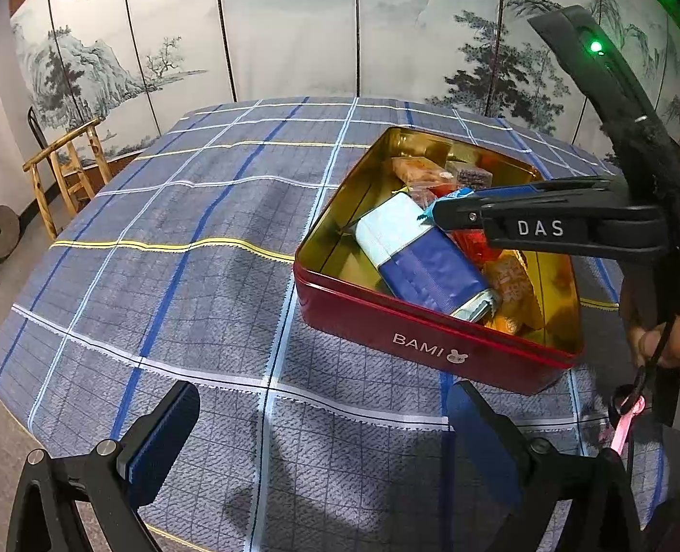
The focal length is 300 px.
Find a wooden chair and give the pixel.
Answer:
(68, 168)

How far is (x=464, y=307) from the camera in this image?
0.16 m

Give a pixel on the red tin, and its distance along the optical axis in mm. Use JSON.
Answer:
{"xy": [422, 327], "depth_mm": 142}

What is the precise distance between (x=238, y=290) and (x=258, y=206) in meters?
0.10

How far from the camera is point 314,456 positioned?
0.425ft

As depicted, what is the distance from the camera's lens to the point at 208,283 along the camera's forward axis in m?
0.21

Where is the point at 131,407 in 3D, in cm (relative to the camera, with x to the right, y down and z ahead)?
(-13.4, 8.2, 14.1)

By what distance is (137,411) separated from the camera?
0.14 meters

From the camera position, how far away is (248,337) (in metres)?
0.17

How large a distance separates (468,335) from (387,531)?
107mm

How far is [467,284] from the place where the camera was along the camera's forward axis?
0.548 feet

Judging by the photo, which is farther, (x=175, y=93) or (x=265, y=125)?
(x=175, y=93)

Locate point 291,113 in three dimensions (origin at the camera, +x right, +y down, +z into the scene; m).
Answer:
(-0.084, -0.298, 0.477)

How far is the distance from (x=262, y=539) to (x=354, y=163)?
0.35 meters

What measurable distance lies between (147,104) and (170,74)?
0.22 m

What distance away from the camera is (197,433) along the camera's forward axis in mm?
135

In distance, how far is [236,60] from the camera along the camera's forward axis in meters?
0.88

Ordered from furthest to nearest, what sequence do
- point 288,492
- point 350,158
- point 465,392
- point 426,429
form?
point 350,158, point 426,429, point 288,492, point 465,392

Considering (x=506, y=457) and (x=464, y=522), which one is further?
(x=464, y=522)
